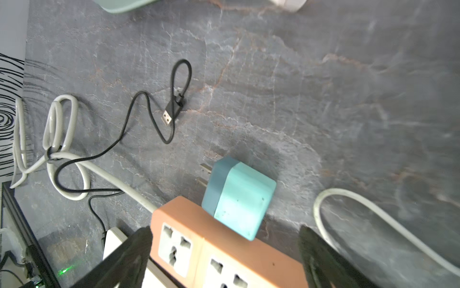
Question: How big a vertical shift, in the gripper's frame, aims the gripper at the orange power strip @ (202, 252)? Report lengths in mm.
Answer: 38 mm down

Question: How big is the sideways gap from the hand to the orange power strip @ (202, 252), and which way? Report lengths in mm.
Answer: 19 mm left

Question: How far left or right of the fingertips is the teal charger @ (238, 194)? Report lengths in mm.
Answer: 8 mm right

